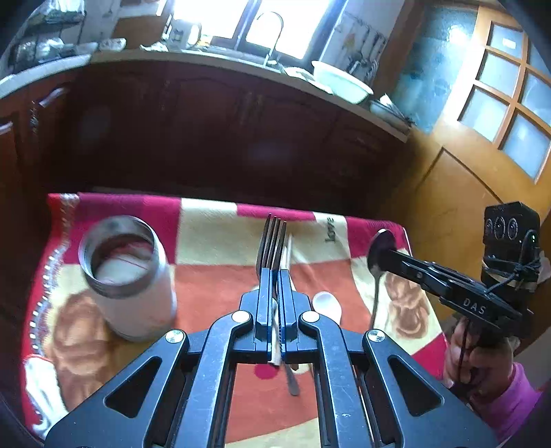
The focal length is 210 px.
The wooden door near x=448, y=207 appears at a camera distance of 0.792 meters.
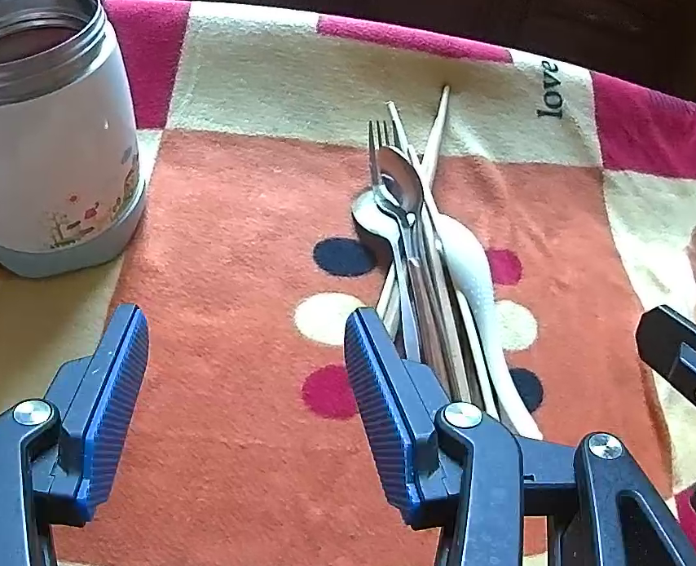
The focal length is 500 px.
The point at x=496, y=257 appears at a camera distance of 0.312 meters.
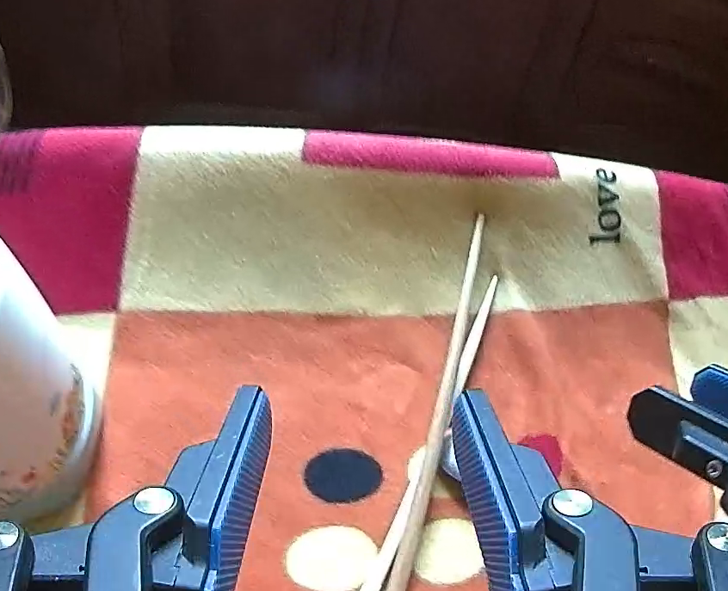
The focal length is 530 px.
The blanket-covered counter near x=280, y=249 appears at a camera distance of 0.284 meters.
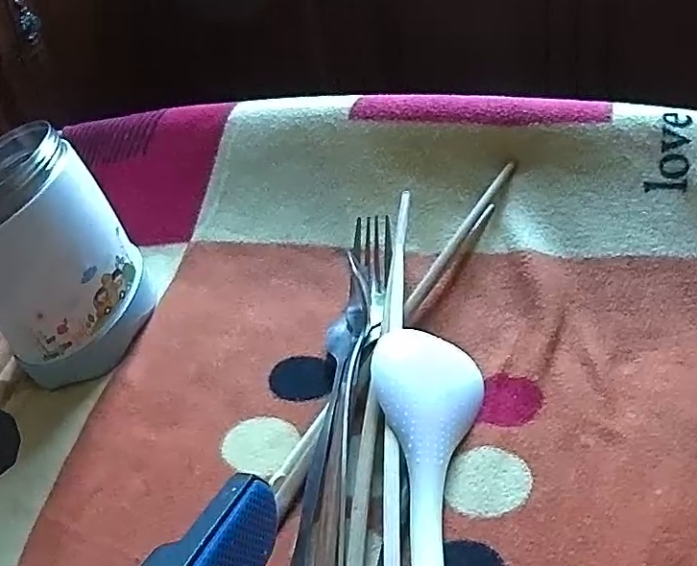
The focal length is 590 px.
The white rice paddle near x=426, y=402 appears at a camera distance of 0.241 meters.
